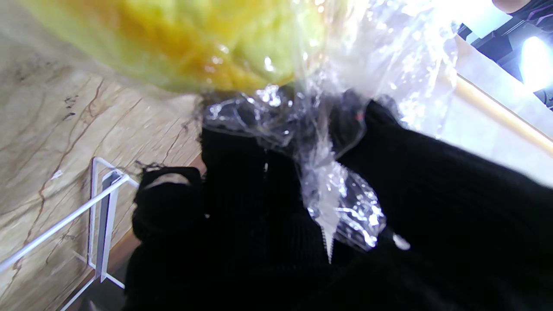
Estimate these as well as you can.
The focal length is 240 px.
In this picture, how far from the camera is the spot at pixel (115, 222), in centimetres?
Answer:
30.4 centimeters.
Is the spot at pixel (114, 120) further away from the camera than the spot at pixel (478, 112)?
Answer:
Nope.
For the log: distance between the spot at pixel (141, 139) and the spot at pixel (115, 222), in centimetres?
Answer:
15.1 centimeters.
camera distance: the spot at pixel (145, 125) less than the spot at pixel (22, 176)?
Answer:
Nope.
